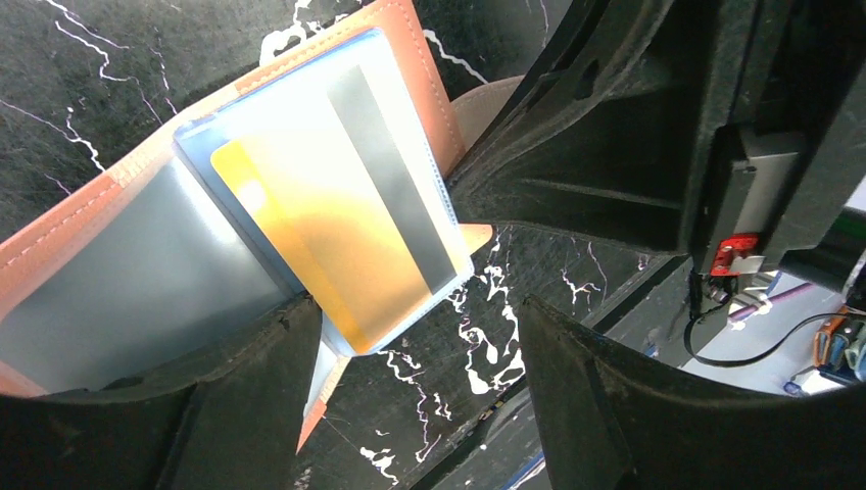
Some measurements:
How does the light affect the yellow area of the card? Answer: Bright glare washes part of it out
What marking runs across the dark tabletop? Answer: White, marble-like veins
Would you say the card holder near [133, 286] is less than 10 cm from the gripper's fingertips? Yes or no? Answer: yes
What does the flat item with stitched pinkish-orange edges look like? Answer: An open wallet or card case
